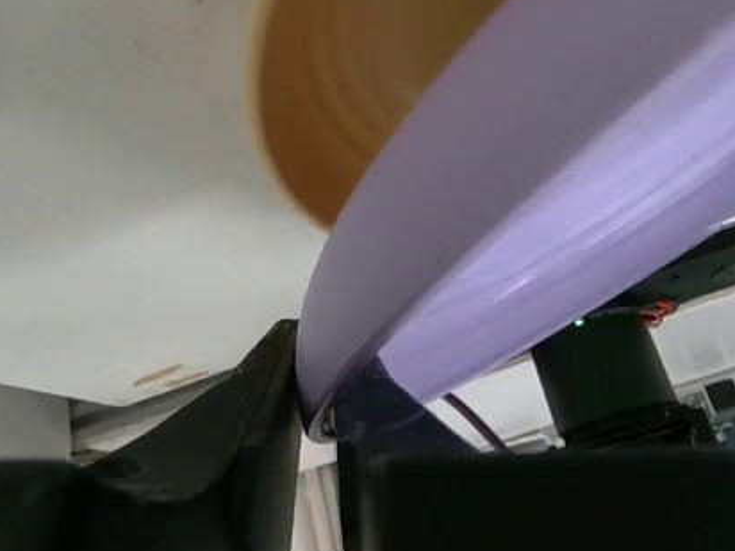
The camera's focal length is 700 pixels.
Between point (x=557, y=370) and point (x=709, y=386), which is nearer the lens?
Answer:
The nearer one is point (x=557, y=370).
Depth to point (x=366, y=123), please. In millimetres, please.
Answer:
Looks like 177mm.
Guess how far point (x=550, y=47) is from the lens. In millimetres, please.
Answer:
Around 75mm.
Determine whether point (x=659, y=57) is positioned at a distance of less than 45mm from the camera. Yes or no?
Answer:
no
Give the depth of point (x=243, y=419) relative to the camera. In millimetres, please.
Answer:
I'd estimate 92mm.
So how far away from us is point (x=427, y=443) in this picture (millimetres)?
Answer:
About 83mm.
